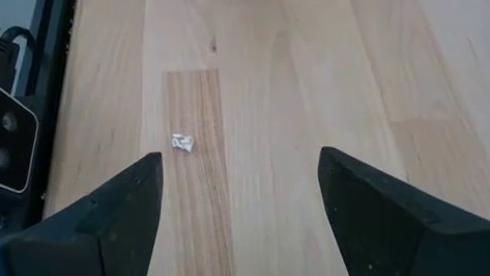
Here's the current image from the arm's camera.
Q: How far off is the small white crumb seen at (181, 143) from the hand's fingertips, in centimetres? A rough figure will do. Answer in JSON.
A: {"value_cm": 8}
